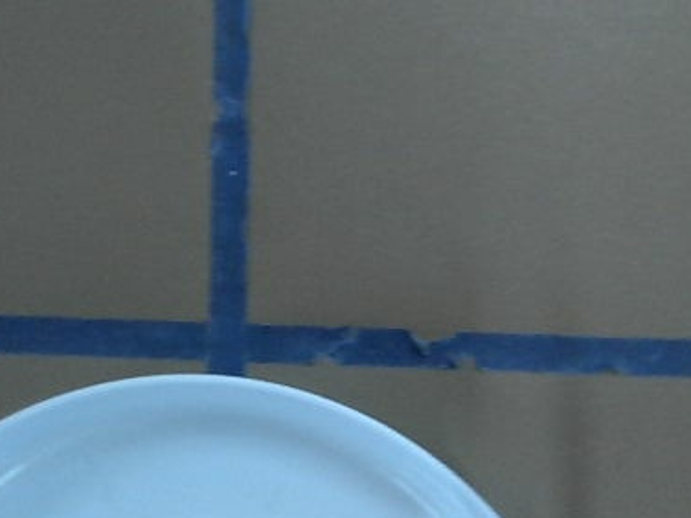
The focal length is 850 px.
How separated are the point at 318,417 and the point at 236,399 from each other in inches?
0.80

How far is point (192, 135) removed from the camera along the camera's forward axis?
0.732 feet

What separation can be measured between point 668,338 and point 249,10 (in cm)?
13.9

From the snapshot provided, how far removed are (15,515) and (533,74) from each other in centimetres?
17.3

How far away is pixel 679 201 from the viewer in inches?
8.78

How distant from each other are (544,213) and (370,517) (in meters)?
0.089

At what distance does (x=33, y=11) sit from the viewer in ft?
0.738

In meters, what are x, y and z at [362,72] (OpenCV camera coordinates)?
(0.005, -0.049, 0.225)

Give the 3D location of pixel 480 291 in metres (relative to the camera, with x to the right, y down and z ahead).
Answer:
(0.035, 0.008, 0.221)

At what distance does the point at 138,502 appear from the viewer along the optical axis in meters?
0.210

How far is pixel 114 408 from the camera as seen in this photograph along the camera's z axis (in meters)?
0.203

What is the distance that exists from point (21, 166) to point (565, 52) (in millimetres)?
146

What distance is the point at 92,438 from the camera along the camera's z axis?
20.6cm

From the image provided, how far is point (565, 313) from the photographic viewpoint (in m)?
0.220

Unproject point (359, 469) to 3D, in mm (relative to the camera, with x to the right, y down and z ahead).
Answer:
(3, 51, 205)

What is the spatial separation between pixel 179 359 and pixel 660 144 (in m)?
0.137

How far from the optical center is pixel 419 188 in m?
0.223

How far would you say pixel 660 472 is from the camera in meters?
0.217
